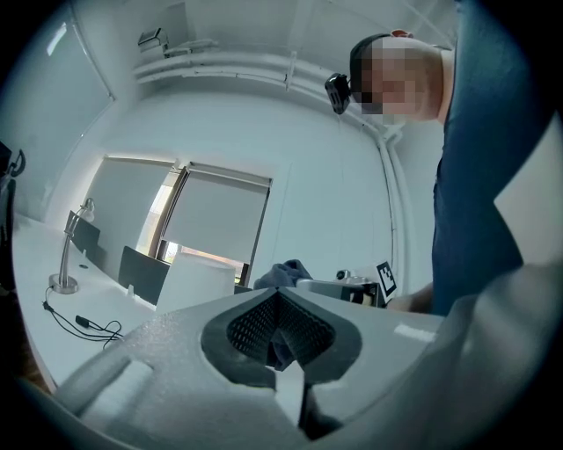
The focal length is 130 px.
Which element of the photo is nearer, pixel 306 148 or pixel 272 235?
pixel 272 235

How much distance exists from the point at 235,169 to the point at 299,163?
0.505 meters

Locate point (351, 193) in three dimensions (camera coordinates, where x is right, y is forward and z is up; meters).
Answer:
(0.581, 0.994, 0.242)

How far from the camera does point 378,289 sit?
15.9 centimetres

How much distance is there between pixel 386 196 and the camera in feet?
3.588

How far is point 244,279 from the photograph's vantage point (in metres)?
0.835

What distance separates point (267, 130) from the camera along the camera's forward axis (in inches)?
40.04

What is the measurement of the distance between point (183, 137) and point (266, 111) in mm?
826

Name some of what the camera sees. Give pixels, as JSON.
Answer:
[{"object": "shade", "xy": [200, 279]}]

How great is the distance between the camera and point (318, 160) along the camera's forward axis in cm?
102.0

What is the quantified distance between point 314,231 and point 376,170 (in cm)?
105.7

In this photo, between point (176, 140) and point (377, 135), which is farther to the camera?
point (377, 135)

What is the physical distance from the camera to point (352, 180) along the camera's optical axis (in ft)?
3.406

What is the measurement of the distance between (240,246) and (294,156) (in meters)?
0.794

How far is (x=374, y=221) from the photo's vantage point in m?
0.969

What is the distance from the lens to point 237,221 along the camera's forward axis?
36.83 inches

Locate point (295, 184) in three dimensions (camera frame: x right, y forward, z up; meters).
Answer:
(0.105, 0.911, 0.278)
